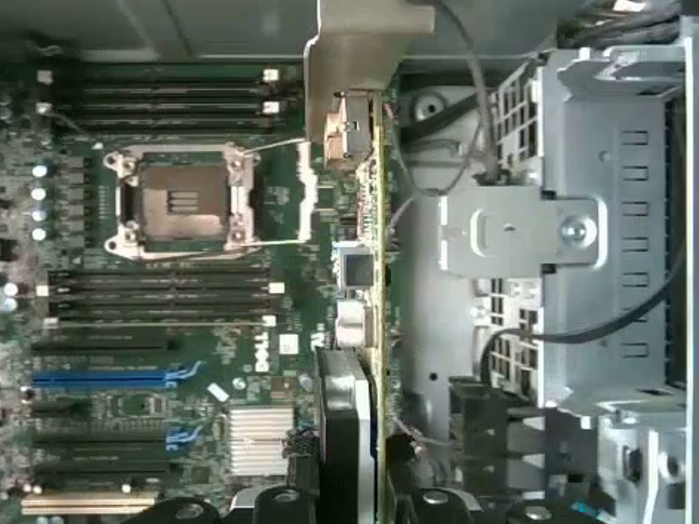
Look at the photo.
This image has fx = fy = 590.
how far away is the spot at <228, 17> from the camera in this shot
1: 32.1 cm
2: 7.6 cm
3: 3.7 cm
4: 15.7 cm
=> 1
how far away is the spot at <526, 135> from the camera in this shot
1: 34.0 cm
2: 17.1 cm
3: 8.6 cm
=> 1
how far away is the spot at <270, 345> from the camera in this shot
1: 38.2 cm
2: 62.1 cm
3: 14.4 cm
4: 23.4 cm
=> 1
